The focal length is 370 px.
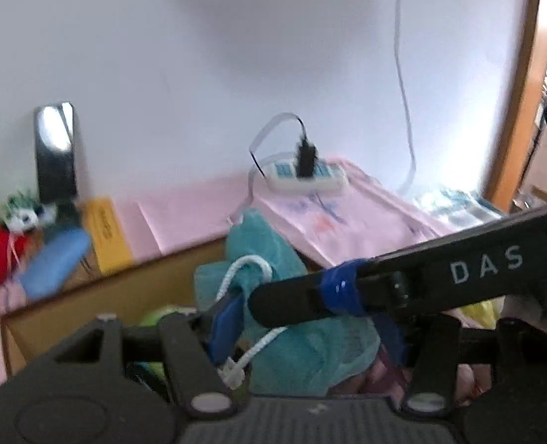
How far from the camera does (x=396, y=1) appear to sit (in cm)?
78.4

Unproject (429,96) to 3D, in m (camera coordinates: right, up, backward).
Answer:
(0.477, 0.389, -1.020)

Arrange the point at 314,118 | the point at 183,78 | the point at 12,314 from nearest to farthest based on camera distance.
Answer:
the point at 12,314
the point at 183,78
the point at 314,118

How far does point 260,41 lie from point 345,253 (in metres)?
0.450

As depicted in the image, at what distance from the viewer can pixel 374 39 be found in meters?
0.815

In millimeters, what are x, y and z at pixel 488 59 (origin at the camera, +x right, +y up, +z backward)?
(786, 605, -1099)

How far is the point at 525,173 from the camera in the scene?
63.41 inches

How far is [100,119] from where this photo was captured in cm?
59.7

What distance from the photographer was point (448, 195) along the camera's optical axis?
1089mm

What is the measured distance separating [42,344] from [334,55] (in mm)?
792

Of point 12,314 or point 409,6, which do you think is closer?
point 12,314

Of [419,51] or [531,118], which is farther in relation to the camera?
[531,118]

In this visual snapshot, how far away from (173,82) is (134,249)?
0.313 metres

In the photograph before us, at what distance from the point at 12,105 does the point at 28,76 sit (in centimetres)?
5.6

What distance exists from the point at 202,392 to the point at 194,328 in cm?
4.6

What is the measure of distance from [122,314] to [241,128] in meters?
0.503

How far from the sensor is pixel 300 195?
2.521 feet

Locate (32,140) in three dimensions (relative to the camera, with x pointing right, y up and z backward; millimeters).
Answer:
(-433, 136, -538)

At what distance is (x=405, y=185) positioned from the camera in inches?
45.32

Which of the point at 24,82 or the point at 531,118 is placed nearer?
the point at 24,82

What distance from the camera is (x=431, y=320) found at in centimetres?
9.9

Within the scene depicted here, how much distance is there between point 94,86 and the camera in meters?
0.561

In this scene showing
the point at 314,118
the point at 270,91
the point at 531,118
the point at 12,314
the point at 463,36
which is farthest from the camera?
the point at 531,118
